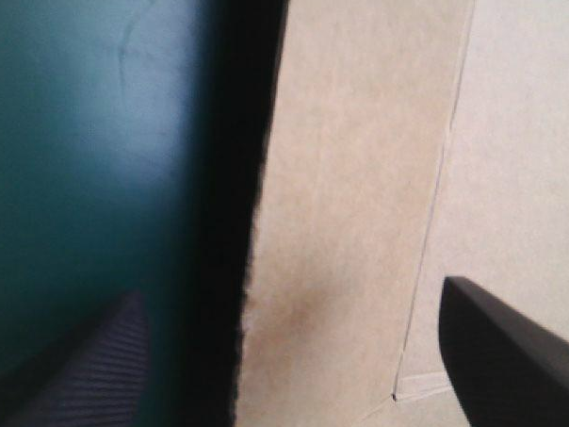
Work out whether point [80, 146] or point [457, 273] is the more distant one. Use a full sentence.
When point [80, 146] and point [457, 273] are compared by camera distance, the farther is point [457, 273].

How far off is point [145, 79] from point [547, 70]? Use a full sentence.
The actual distance between point [547, 70] and point [145, 79] is close to 16.5 cm.

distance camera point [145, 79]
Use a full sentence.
The scene depth at point [145, 79] is 12.6 cm.

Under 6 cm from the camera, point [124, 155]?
No

